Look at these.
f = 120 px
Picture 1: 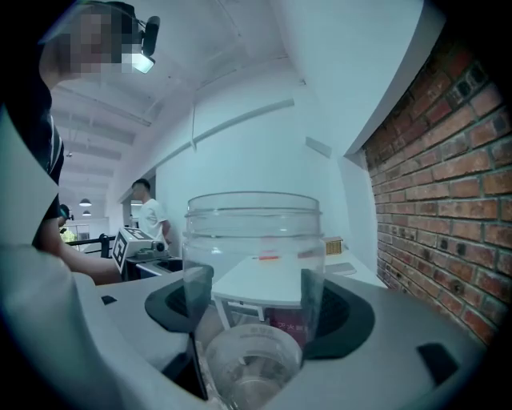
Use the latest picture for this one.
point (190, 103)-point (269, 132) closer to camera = point (269, 132)
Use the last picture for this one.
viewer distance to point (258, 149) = 42 inches
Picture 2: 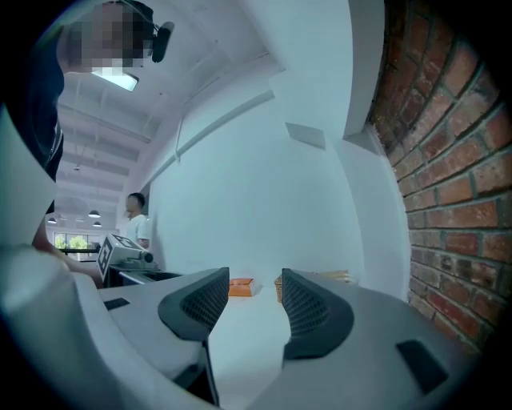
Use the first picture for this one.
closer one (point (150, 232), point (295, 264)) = point (295, 264)
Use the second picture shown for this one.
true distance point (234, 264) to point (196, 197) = 26 inches
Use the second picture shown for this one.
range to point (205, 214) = 36 inches
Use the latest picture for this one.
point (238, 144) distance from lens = 34 inches
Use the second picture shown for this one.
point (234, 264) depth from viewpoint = 30 inches
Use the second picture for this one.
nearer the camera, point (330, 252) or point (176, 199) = point (330, 252)
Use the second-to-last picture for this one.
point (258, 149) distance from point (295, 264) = 46 inches
